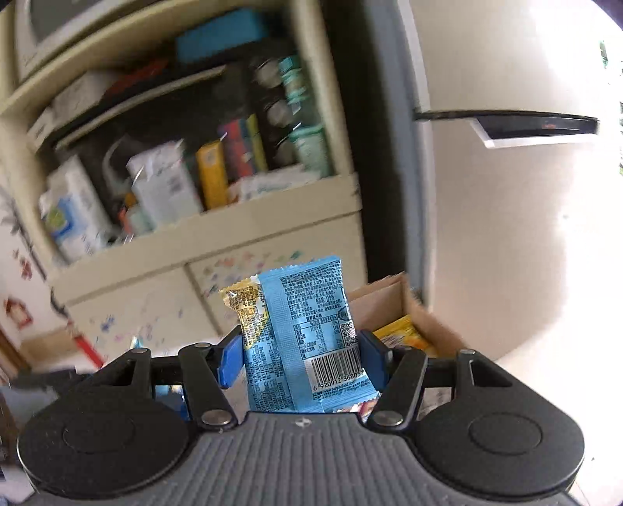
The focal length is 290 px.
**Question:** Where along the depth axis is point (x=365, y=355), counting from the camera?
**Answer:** Looks like 4.7 in.

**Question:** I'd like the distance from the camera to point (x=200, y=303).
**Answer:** That's 16.9 in.

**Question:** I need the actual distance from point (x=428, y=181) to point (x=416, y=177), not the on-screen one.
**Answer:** 2.4 in

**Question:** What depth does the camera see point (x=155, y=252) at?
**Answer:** The camera is 14.8 in from point (x=155, y=252).

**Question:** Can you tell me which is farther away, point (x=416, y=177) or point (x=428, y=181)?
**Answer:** It's point (x=416, y=177).

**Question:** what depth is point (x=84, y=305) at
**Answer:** Roughly 15.1 in.

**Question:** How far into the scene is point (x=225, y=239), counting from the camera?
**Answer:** Its depth is about 15.4 in.

